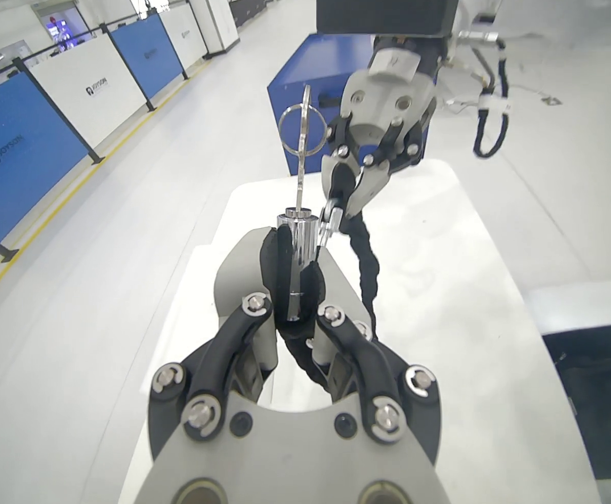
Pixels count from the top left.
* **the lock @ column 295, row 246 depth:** 0.11 m
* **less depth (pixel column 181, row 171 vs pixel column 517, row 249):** pixel column 517, row 249
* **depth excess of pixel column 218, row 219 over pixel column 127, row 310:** 0.32 m
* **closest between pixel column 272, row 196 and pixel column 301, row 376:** pixel column 301, row 376
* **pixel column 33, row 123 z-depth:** 2.08 m
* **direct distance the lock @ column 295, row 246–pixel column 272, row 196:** 0.60 m
